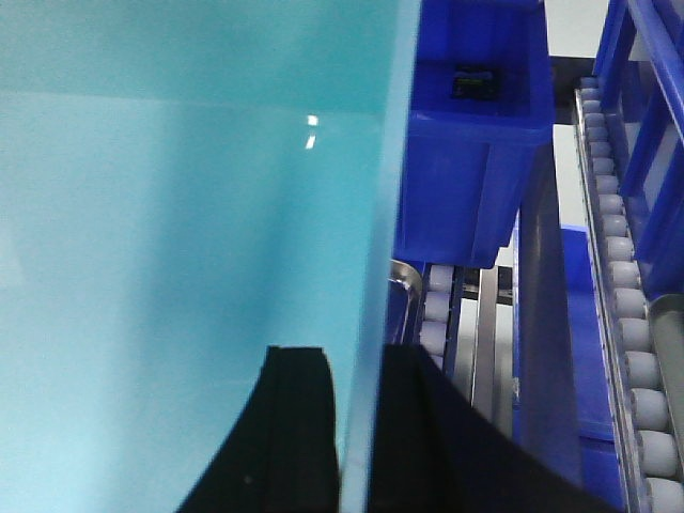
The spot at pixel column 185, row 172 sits 22 cm from the camera.
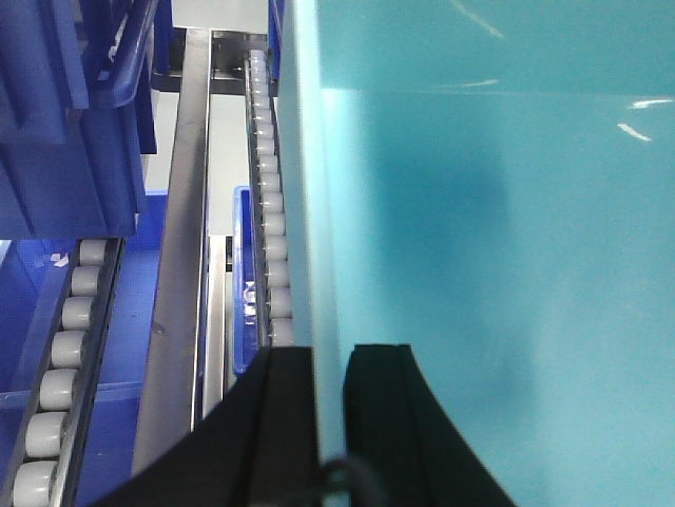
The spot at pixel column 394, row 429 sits 8 cm from the camera.
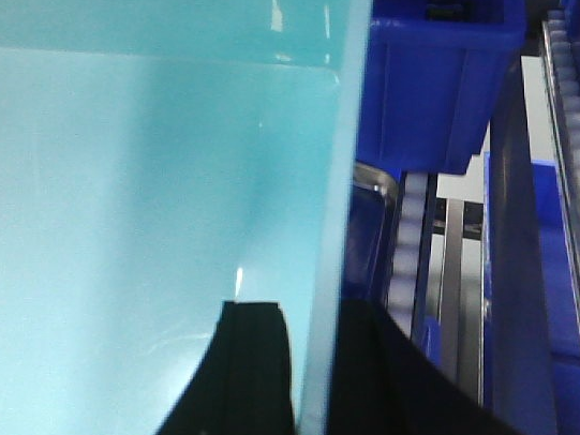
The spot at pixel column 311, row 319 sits 10 cm from the camera.
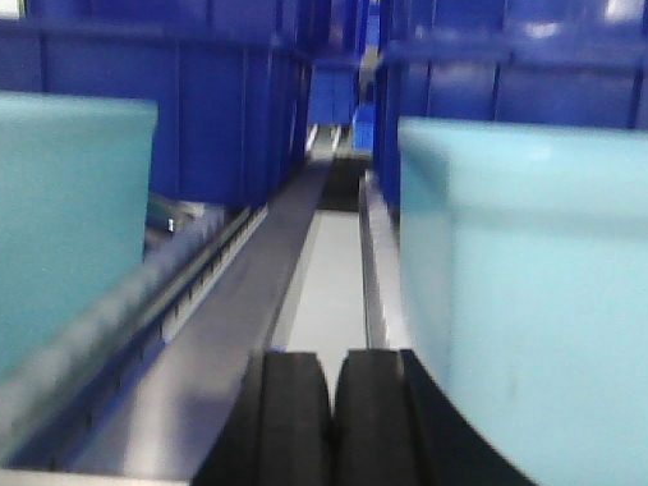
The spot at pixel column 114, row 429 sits 25 cm from the camera.
